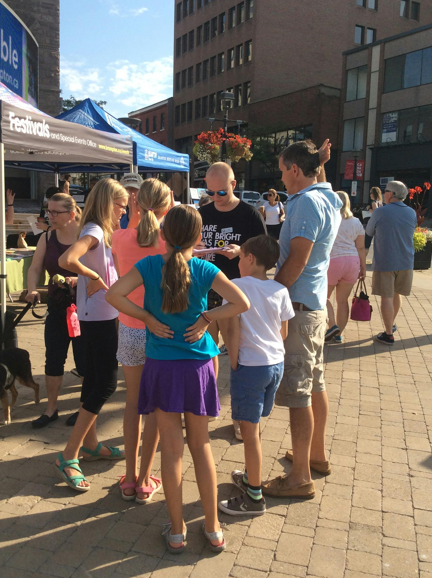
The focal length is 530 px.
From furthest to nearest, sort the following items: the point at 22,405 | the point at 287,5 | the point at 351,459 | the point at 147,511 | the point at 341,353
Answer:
the point at 287,5, the point at 341,353, the point at 22,405, the point at 351,459, the point at 147,511

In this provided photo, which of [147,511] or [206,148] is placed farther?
[206,148]

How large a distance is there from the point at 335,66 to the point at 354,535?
2183 inches

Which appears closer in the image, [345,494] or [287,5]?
[345,494]

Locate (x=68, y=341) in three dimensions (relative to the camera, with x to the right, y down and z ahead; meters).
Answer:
(-1.17, 0.42, 4.21)

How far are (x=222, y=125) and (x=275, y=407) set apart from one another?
50.6 meters

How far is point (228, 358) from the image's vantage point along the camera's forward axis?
245 inches

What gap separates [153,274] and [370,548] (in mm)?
1841

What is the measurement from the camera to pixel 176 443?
2.60 meters

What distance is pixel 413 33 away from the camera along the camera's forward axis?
119ft

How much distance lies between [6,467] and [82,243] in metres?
1.61

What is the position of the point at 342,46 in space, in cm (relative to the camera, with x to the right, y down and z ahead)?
(1245, -2383, 5151)

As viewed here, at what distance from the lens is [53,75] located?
64.1 ft

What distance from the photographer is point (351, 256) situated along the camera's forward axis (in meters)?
6.44

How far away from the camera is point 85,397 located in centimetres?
333

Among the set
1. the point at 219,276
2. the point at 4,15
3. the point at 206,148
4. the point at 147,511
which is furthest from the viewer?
the point at 206,148

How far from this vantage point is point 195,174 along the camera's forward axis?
118 ft

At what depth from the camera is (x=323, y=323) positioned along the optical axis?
3.24 meters

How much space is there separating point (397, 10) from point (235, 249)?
2233 inches

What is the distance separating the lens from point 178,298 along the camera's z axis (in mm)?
2435

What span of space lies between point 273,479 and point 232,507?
467mm

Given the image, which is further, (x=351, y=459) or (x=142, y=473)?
(x=351, y=459)

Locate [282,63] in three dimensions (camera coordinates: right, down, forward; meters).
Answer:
(6.28, -21.19, 49.18)
